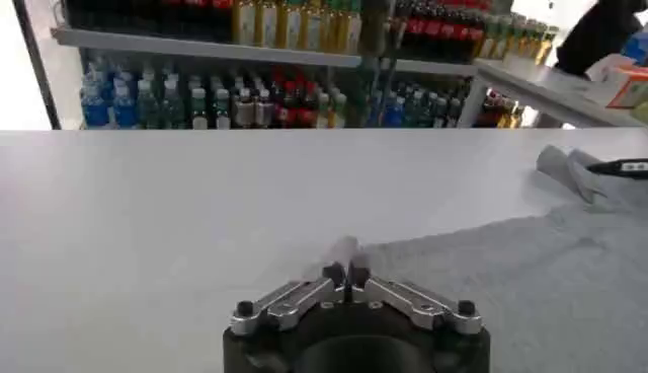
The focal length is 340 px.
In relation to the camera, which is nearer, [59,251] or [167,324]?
[167,324]

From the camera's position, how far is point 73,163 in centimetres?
28.0

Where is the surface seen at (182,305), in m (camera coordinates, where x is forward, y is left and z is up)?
(0.187, 0.080, -0.065)

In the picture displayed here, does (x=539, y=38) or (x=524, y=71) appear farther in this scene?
(x=539, y=38)

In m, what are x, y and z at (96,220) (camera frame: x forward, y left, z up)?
(0.231, 0.159, -0.021)

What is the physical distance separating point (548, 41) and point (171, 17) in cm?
151.7

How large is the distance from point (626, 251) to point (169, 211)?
399 mm

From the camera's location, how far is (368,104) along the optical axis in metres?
1.194

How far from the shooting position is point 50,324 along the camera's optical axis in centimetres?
16.6

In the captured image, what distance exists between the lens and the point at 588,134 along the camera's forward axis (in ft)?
1.999

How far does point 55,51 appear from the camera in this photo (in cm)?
88.1

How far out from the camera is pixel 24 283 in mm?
183

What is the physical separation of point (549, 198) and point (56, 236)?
45.2cm

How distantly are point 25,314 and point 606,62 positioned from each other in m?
1.216

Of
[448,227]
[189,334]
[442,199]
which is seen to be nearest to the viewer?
[189,334]

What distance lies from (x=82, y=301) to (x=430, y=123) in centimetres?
144.1

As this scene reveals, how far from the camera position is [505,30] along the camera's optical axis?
4.458 ft

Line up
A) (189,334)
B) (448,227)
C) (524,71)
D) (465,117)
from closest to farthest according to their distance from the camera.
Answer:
1. (189,334)
2. (448,227)
3. (524,71)
4. (465,117)

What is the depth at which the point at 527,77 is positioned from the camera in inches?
41.20

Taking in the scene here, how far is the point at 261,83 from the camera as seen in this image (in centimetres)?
118.6

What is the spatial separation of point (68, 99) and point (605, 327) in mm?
1312

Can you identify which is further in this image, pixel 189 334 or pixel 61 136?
pixel 61 136

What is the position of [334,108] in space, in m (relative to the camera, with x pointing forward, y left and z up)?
(1.253, -0.036, 0.306)
